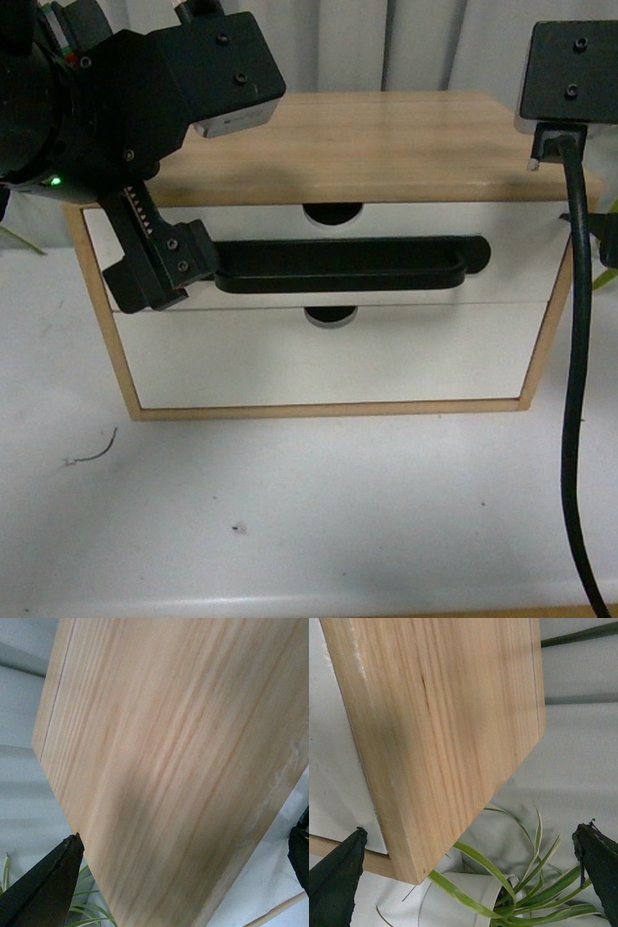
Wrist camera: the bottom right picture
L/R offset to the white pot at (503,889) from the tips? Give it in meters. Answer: 0.093 m right
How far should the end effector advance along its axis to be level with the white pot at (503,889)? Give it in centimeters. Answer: 18.2 cm
